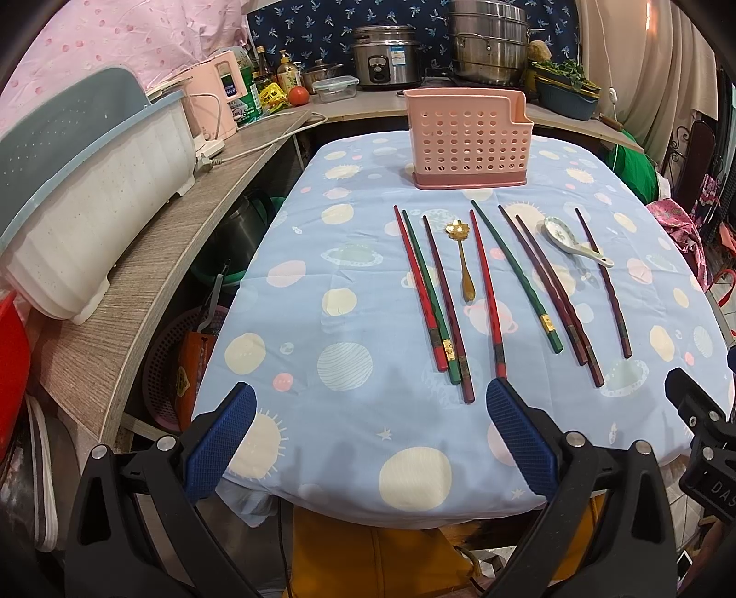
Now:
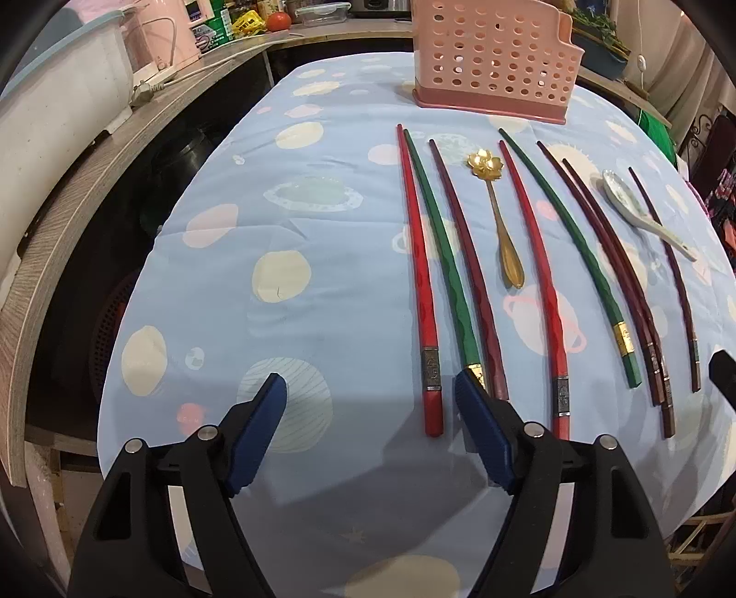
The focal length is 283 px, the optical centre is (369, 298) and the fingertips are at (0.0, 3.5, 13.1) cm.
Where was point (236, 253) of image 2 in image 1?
[308, 289]
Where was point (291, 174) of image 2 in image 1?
[336, 242]
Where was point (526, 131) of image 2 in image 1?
[491, 198]
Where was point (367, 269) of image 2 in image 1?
[388, 296]
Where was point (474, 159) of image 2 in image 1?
[450, 228]
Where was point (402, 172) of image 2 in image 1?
[405, 240]
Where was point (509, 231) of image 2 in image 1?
[469, 270]
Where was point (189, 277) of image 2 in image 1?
[277, 304]
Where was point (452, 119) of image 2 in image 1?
[439, 197]
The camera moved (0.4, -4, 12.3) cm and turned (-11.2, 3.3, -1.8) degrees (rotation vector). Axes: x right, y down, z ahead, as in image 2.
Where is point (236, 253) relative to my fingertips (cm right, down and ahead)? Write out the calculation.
In image 1: (308, 289)
Lens distortion: too large to triangulate
Estimated depth ≈ 16.5 cm
Right of the camera ≈ -8.5 cm
Down from the camera ≈ -2.8 cm
From the fingertips = (right, down, depth) - fingertips = (-8.5, -2.8, 16.5) - (0.0, 3.5, 13.1) = (-8.5, -6.3, 3.4) cm
Between the fingers? no
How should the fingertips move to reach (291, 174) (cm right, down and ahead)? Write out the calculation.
In image 1: (336, 242)
Lens distortion: too large to triangulate
Estimated depth ≈ 19.8 cm
Right of the camera ≈ -6.0 cm
Down from the camera ≈ -9.6 cm
From the fingertips = (right, down, depth) - fingertips = (-6.0, -9.6, 19.8) - (0.0, 3.5, 13.1) = (-6.0, -13.1, 6.7) cm
Between the fingers? no
